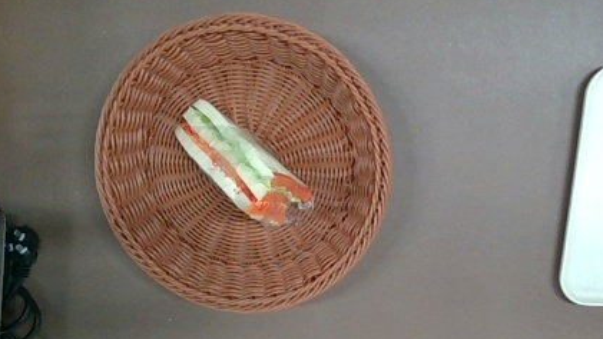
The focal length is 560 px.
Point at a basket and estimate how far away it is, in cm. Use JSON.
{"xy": [152, 232], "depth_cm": 58.4}
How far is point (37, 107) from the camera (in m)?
0.586
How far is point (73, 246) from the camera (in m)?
0.619
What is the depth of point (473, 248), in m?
0.625
